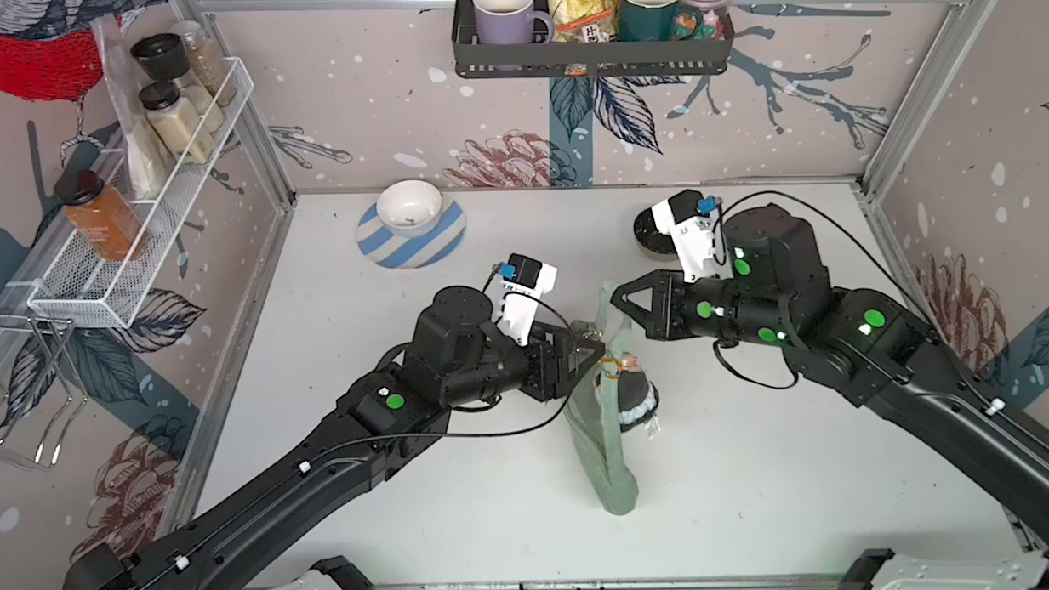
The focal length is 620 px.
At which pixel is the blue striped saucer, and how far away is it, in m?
(386, 249), 1.133 m
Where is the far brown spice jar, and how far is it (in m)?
(213, 72), 0.874 m
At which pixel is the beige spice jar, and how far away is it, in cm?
(177, 123), 77.4 cm
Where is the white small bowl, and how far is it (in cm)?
(410, 207), 116.2 cm
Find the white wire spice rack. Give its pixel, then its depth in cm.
(178, 137), 78.6 cm
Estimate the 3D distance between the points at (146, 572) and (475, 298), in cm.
31.3
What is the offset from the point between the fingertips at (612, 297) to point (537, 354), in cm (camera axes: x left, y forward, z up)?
8.2, -4.6, -5.5
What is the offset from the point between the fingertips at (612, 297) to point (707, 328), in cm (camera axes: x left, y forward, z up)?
-7.9, -9.8, -2.1
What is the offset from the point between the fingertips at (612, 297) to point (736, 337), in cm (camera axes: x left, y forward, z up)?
-10.2, -11.2, -2.7
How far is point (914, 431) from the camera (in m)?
0.47
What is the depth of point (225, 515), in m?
0.45
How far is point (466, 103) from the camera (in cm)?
113.9
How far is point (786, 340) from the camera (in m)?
0.51
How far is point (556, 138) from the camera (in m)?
1.21
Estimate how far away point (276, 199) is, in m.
1.25
